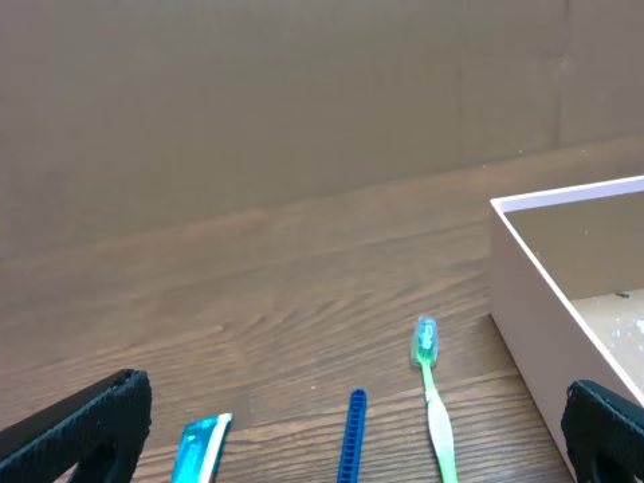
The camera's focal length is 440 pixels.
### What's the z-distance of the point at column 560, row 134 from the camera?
Roughly 601 mm from the viewpoint.

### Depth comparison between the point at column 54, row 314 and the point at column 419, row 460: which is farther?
The point at column 54, row 314 is the more distant one.

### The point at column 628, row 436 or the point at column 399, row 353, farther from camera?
The point at column 399, row 353 is the farther one.

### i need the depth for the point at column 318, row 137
It's about 578 mm away.

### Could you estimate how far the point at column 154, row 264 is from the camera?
Approximately 534 mm.

